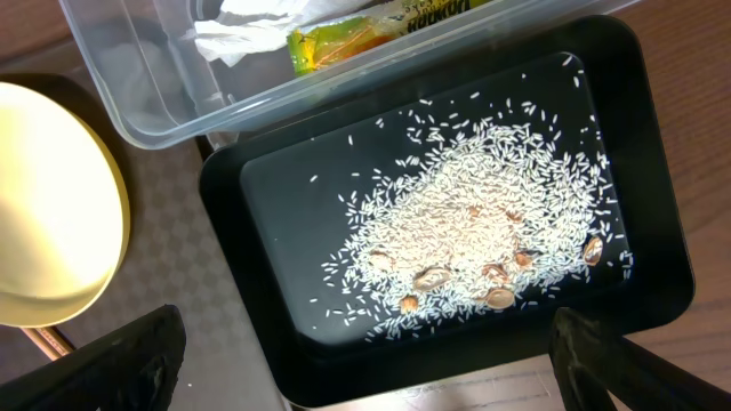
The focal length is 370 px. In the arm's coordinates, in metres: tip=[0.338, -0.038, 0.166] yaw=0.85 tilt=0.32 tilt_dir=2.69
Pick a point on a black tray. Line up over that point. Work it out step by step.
Black tray: at (331, 369)
Where the gripper would land: (384, 222)
Gap right in the image ≈ -0.039 m
Gap up in the image ≈ -0.116 m
Image right, in the arm's axes = (cos(yaw), sin(yaw)) = (cos(0.85), sin(0.85)) = (0.660, 0.751)
Image up, in the arm's axes = (-sin(yaw), cos(yaw)) = (-0.751, 0.660)
Move = gap right × image right + gap up × image up = -0.039 × (0.660, 0.751) + (-0.116) × (-0.751, 0.660) = (0.061, -0.106) m
Goal = tip + move = (0.338, -0.038) + (0.061, -0.106) = (0.399, -0.144) m
Distance to move = √(0.061² + (-0.106)²) = 0.122 m
Lined up before the move (within 0.02 m)? 0.122 ≥ 0.02, so no
